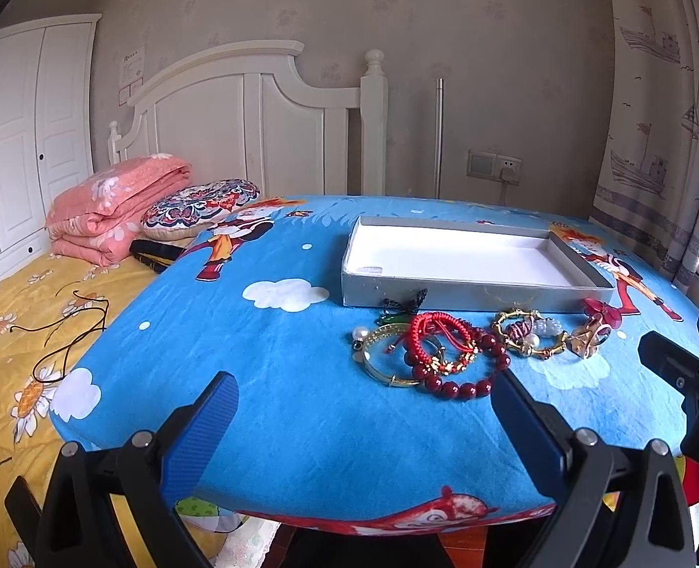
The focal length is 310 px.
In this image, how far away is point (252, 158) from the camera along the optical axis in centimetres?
103.0

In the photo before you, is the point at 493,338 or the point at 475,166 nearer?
the point at 493,338

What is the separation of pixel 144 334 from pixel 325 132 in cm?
86.8

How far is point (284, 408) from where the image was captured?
0.183 meters

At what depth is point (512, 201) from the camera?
866 millimetres

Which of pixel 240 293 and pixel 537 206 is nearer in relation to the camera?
pixel 240 293

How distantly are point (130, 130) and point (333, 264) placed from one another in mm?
1603

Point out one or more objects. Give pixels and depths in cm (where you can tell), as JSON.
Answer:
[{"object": "yellow flowered sheet", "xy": [5, 358]}, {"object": "gold bangle", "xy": [395, 381]}, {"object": "black cord", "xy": [69, 346]}, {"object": "patterned cushion", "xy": [202, 206], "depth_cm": 70.7}, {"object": "dark red bead bracelet", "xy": [465, 388]}, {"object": "folded pink quilt", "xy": [114, 210], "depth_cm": 78.3}]

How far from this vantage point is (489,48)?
0.660 metres

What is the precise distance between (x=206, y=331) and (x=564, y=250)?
0.445m

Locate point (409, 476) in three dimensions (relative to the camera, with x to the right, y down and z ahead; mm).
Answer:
(31, 104, 139)

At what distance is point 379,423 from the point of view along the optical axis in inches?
6.79

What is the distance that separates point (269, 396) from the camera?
0.192 metres

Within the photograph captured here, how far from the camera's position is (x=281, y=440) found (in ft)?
0.530

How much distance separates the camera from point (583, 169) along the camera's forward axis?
0.726m

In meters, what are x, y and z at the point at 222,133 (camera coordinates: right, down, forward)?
(-0.503, -0.586, 1.019)

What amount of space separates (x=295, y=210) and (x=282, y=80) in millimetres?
663

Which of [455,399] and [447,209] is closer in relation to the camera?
[455,399]
